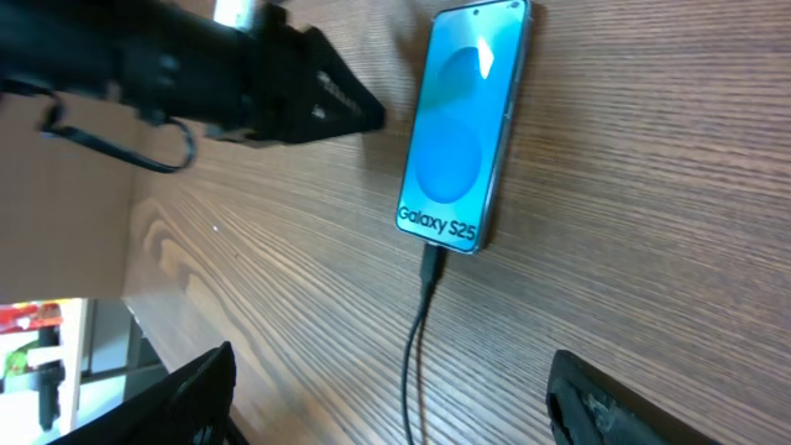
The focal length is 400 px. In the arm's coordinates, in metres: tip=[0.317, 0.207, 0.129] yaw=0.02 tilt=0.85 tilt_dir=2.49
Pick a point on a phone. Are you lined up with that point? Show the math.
Phone: at (478, 31)
Spot straight below the gripper: (581, 303)
Offset right in the picture ≈ -0.050 m
Offset up in the picture ≈ 0.154 m
Picture right, in the arm's axes = (cos(yaw), sin(yaw)) = (cos(0.02), sin(0.02)) = (1.000, 0.020)
Picture up, in the arm's axes = (-sin(yaw), cos(yaw)) = (-0.020, 1.000)
Move = offset right · picture right + offset up · picture up = -0.050 · (1.000, 0.020) + 0.154 · (-0.020, 1.000) = (-0.053, 0.153) m
New position = tip + move = (0.317, 0.207) + (-0.053, 0.153) = (0.264, 0.360) m
Length of the move = √((-0.053)² + 0.153²) = 0.162 m
Lined up (within 0.02 m)? 0.162 ≥ 0.02, so no
